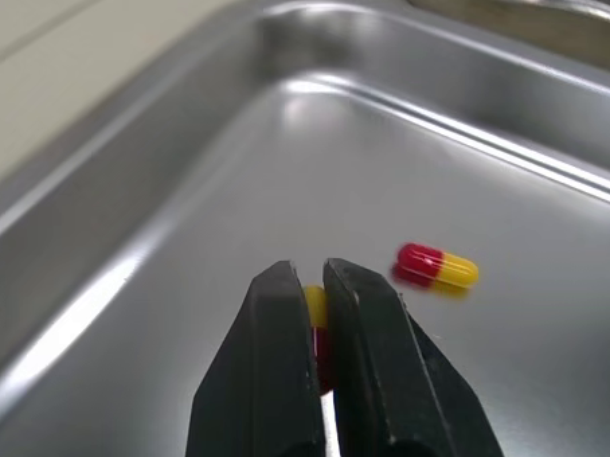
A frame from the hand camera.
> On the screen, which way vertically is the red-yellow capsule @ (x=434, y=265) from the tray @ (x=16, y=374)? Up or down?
up
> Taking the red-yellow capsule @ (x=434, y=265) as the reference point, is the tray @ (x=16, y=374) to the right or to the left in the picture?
left
